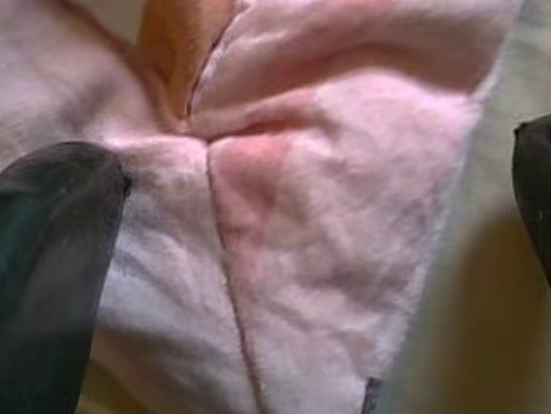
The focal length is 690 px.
Q: From where this photo was taken, how far away is the spot at (400,111)? (Unit: cm) Answer in JSON.
A: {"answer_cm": 9.8}
Q: depth from camera for the spot at (350,345)
(Unit: cm) Answer in JSON.
A: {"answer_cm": 9.2}
Q: What depth would a depth sensor at the camera report for the spot at (256,358)? (Unit: cm) Answer in JSON.
A: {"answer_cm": 9.2}
Q: Work out how far the spot at (461,353) is from the camera's viewpoint. (Unit: cm) Answer in JSON.
A: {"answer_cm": 10.3}
Q: Give me the range from the camera to the spot at (443,285). (Unit: cm) Answer in JSON.
A: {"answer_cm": 10.6}
Q: From the camera, how far is the spot at (475,39)? (Unit: cm) Answer in JSON.
A: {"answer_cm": 9.6}
